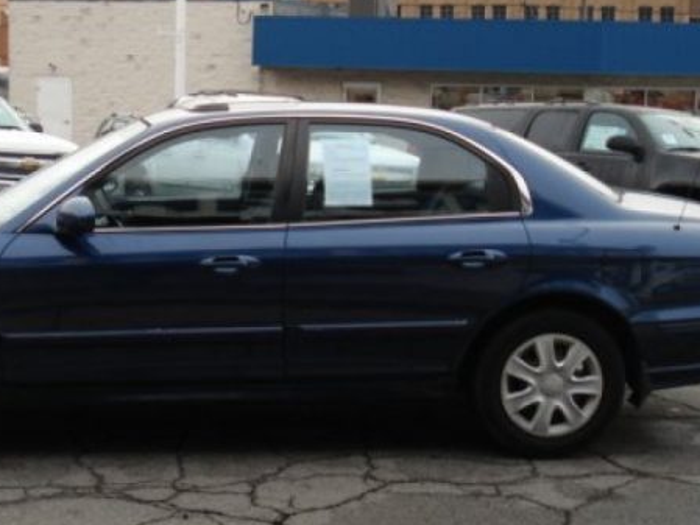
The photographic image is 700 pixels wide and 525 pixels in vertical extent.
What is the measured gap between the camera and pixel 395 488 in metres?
5.36

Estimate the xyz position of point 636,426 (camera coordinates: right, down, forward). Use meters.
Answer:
(1.43, 0.82, 6.49)

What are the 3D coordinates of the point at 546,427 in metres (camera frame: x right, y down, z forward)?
(0.87, 0.73, 5.73)

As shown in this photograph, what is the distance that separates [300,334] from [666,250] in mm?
1708

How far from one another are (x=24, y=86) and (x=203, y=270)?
33.7 m

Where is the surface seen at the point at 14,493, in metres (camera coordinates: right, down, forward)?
(-1.37, 0.94, 5.12)

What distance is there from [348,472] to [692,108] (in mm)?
33058

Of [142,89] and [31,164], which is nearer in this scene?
[31,164]

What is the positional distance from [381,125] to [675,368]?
1.72 metres

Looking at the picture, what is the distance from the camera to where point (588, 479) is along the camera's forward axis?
5.58 metres

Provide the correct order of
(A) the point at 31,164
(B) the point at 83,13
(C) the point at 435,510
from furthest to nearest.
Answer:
1. (B) the point at 83,13
2. (A) the point at 31,164
3. (C) the point at 435,510

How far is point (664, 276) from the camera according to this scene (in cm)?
582

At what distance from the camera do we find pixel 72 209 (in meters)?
5.24

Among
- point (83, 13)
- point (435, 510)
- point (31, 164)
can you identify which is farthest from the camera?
point (83, 13)

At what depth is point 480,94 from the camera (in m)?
36.1

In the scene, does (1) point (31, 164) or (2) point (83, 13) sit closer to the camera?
(1) point (31, 164)

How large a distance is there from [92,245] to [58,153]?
9.14 metres

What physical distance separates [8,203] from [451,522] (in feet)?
8.04

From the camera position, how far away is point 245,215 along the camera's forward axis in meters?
5.53

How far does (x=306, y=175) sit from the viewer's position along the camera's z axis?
5612 mm

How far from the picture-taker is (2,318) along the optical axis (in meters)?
5.27

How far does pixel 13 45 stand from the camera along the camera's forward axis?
123ft
